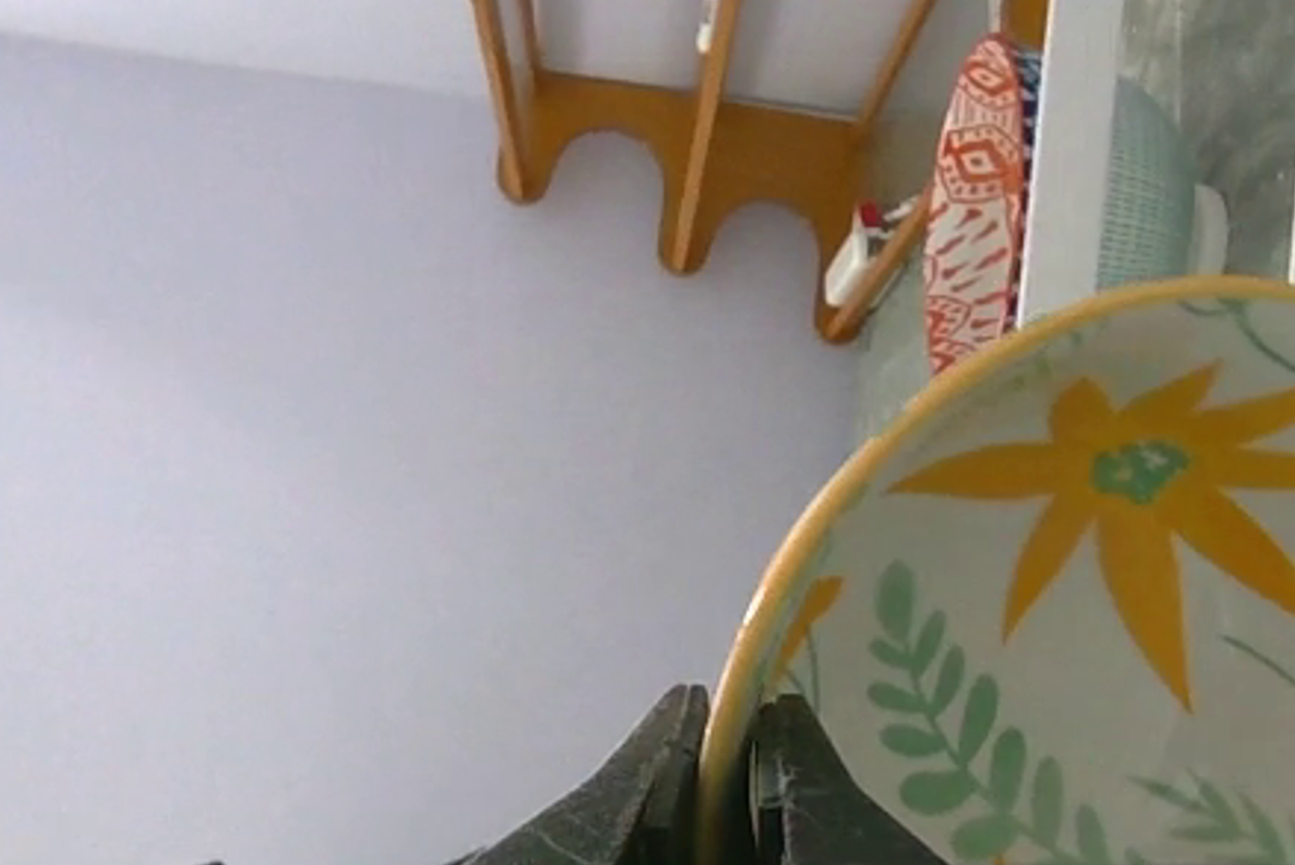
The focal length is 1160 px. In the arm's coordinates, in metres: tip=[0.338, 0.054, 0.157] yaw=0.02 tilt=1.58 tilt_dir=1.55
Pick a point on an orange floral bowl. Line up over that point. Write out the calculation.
Orange floral bowl: pixel (1160, 591)
Where the gripper would land: (959, 717)
Gap right in the picture ≈ 0.008 m
Gap up in the picture ≈ 0.020 m
Picture right, in the arm's axes = (cos(yaw), sin(yaw)) = (cos(0.02), sin(0.02)) = (1.000, 0.020)
Picture up, in the arm's axes = (-sin(yaw), cos(yaw)) = (-0.020, 1.000)
Move = gap right × picture right + gap up × picture up = 0.008 × (1.000, 0.020) + 0.020 × (-0.020, 1.000) = (0.008, 0.020) m
New position = tip + move = (0.338, 0.054) + (0.008, 0.020) = (0.346, 0.074) m
Length of the move = √(0.008² + 0.020²) = 0.022 m
Already lined up (within 0.02 m)? 0.022 ≥ 0.02, so no
